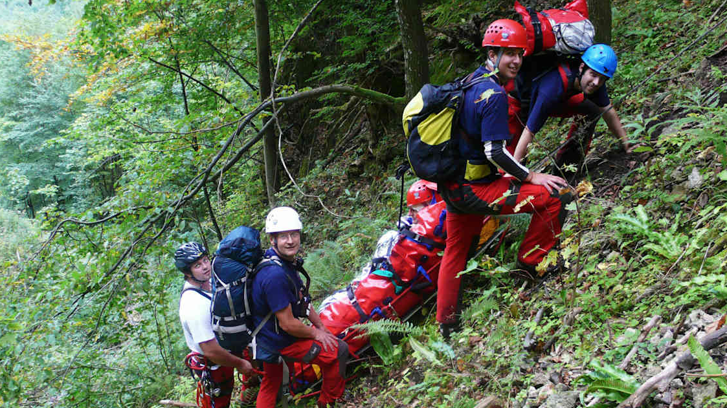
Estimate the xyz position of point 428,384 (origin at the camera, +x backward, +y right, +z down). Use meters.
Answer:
(-4.30, 0.53, 1.48)

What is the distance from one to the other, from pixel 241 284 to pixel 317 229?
517cm

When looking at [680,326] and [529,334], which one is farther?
[529,334]

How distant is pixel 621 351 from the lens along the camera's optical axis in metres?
3.03

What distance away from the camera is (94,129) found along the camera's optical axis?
13.9 m

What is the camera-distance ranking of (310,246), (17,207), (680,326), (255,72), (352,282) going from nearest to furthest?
(680,326) < (352,282) < (310,246) < (255,72) < (17,207)

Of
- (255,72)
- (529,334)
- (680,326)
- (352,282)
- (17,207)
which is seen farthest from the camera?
(17,207)

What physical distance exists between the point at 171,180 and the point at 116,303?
2.76 meters

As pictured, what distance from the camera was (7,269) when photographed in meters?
6.54

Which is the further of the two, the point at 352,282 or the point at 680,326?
the point at 352,282

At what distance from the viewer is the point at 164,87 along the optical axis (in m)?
11.4

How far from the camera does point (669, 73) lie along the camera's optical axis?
5.75m

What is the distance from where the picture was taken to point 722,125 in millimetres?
4040

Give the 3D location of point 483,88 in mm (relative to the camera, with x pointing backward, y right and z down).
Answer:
(-4079, 913, -878)

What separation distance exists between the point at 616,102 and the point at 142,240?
5854 millimetres

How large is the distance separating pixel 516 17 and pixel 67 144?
34150mm

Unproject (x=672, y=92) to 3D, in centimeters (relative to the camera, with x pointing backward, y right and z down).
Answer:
(-533, 304, -109)

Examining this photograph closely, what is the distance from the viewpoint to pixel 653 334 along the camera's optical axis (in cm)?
300

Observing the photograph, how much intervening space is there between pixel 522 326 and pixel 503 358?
306 millimetres

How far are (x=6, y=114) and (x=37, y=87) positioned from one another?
2659 mm

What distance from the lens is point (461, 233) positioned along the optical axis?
4.63 meters

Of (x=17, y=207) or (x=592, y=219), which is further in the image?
(x=17, y=207)

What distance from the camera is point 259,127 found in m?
9.81
